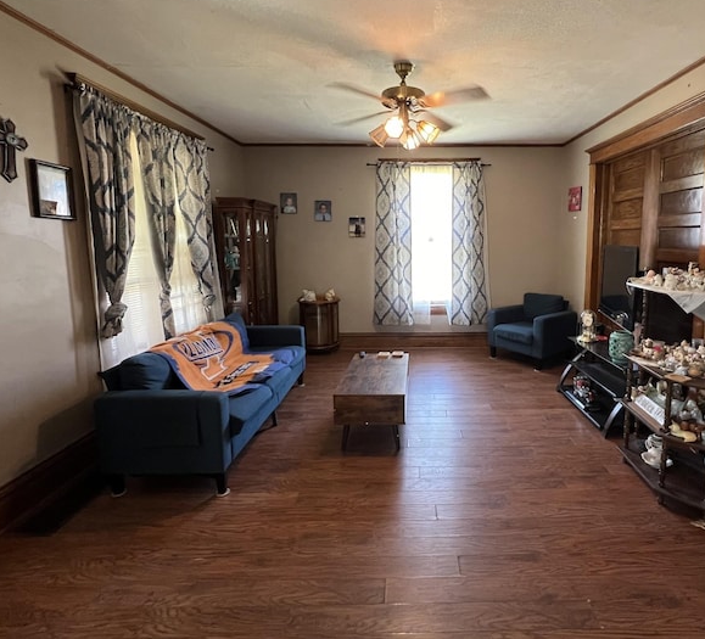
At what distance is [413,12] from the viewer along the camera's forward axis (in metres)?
2.32

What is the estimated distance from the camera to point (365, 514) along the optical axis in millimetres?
2376

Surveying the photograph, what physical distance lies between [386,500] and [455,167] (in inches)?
173

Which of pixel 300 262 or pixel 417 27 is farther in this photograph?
pixel 300 262

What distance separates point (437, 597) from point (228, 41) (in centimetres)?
308

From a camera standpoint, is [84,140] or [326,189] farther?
[326,189]

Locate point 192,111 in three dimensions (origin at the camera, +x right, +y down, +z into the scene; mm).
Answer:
(-1468, -1914, 4077)

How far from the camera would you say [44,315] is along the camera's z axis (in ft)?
8.16

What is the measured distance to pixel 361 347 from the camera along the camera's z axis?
236 inches

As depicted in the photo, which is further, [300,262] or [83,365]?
[300,262]

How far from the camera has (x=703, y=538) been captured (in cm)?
216

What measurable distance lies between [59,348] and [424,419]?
8.52ft

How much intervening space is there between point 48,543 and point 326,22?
3.01 meters

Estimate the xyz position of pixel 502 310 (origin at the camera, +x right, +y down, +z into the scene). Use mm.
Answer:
(1826, -105, 5488)

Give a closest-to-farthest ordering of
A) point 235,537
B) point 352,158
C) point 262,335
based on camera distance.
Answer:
point 235,537 → point 262,335 → point 352,158

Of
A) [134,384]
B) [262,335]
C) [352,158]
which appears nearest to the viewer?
[134,384]

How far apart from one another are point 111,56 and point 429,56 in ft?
6.68

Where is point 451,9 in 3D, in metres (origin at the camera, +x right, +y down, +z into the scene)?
(0.51, -1.59, 2.29)

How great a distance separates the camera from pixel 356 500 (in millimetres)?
2502

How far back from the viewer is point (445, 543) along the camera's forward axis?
214 cm

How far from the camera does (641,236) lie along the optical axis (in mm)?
4009

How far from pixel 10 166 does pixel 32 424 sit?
137 cm

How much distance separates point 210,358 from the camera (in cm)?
348
